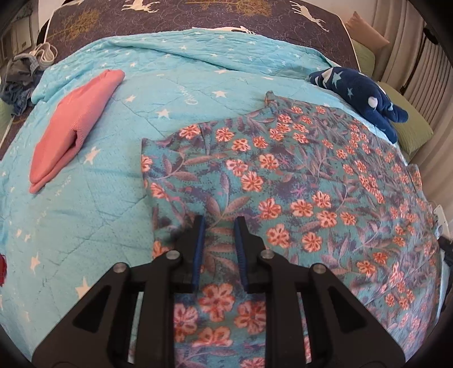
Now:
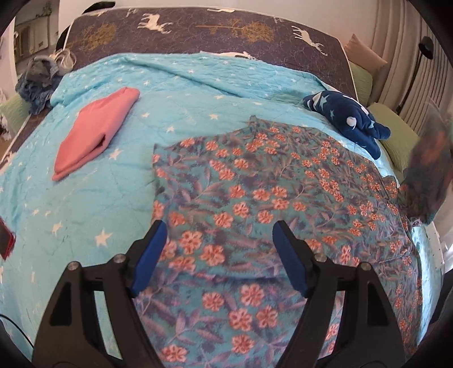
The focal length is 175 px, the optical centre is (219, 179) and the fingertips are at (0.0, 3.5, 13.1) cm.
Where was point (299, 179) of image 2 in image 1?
[339, 177]
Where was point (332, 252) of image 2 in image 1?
[385, 274]
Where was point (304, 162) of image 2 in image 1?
[339, 152]
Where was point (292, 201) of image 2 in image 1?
[338, 213]
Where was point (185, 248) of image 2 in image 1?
[210, 312]
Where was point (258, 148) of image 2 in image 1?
[286, 135]
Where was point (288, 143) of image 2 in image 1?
[316, 127]
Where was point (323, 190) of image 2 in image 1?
[365, 190]
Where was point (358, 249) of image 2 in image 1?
[402, 261]
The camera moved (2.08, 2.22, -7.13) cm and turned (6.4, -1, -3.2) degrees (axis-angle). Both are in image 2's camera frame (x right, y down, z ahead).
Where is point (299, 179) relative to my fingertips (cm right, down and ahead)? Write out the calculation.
In image 1: (339, 177)
Lens distortion: too large to triangulate
Depth by eye ≈ 22.1 cm
Right of the camera ≈ 11.0 cm
Down from the camera ≈ -0.1 cm
Offset = (right, down, depth) - fingertips = (11.0, -0.1, 22.1) - (0.0, 3.5, 13.1) = (11.0, -3.6, 9.0) cm
If I closed now, would that point be between the fingertips? no
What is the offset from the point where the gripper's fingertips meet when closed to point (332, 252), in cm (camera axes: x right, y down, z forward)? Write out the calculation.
In image 1: (385, 274)
Lens distortion: too large to triangulate
Depth by eye ≈ 14.1 cm
Right of the camera ≈ 11.6 cm
Down from the camera ≈ 7.5 cm
Offset = (right, down, depth) - fingertips = (11.6, 7.5, 14.1) - (0.0, 3.5, 13.1) = (11.6, 4.0, 1.0) cm
If I closed now, would that point be between the fingertips? no
